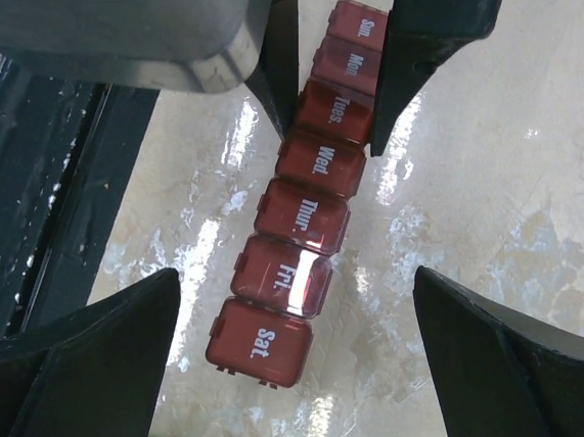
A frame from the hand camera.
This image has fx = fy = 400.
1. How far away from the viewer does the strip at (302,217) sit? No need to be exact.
18 centimetres.
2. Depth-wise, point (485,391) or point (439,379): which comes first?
Point (485,391).
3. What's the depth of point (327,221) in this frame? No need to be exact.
18 centimetres.
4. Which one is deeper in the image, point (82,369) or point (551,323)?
Point (551,323).
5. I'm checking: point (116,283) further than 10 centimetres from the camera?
Yes.
